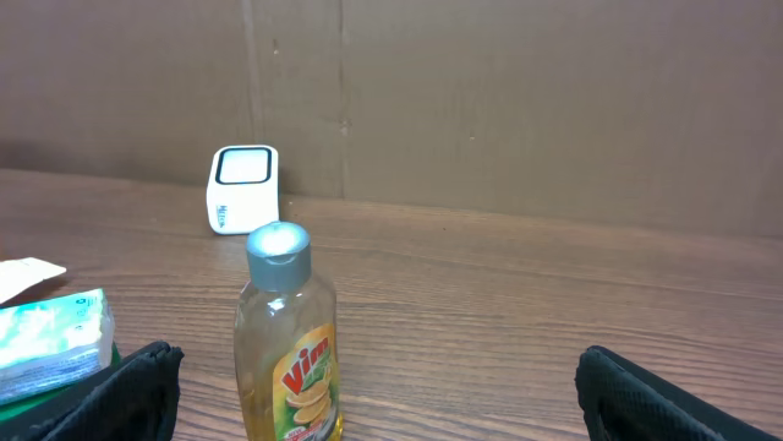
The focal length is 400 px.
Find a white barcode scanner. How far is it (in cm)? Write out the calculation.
Position in the image: (245, 188)
Endpoints: (207, 190), (278, 189)
Span in pixels = sqrt((278 - 207)**2 + (190 - 189)**2) = 71 px
Actual span ~ 8.9 cm
Depth = focal length * actual span / span in pixels = 400 * 8.9 / 71 = 50.1 cm
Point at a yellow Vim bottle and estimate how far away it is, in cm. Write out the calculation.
Position in the image: (288, 343)
Endpoints: (234, 334), (335, 329)
Span in pixels = sqrt((335 - 234)**2 + (334 - 329)**2) = 101 px
Actual span ~ 5.3 cm
Depth = focal length * actual span / span in pixels = 400 * 5.3 / 101 = 21.0 cm
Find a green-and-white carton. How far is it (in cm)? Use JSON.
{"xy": [50, 343], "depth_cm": 19.8}
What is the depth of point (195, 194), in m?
0.651
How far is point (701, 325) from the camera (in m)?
0.393
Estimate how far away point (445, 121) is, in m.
0.577
